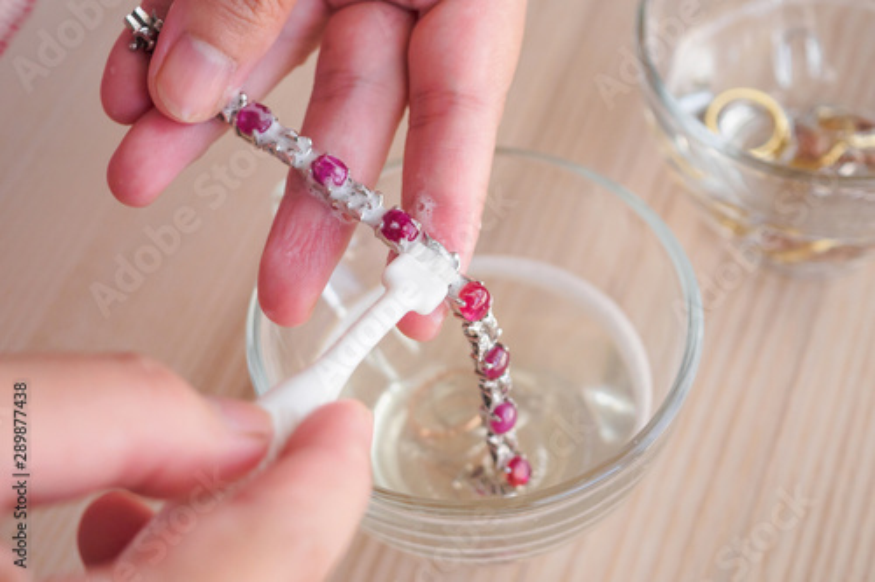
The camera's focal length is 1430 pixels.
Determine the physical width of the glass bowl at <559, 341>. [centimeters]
9.8 centimeters
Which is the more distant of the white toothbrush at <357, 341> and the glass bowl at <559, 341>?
the glass bowl
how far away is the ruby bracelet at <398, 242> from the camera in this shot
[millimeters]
285 millimeters
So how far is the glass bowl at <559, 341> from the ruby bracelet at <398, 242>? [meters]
0.069 meters
